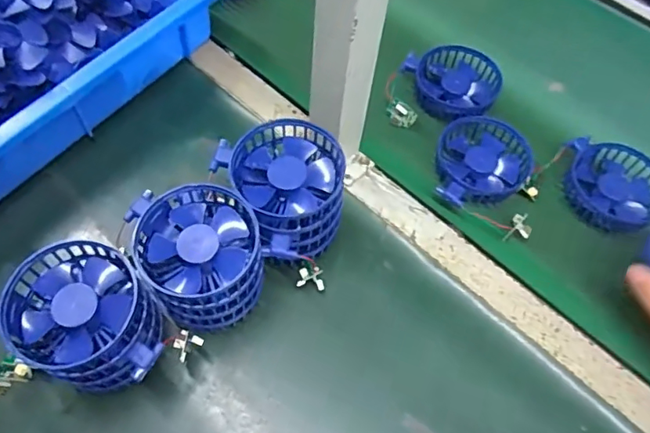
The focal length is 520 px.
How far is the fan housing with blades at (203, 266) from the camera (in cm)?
41.0
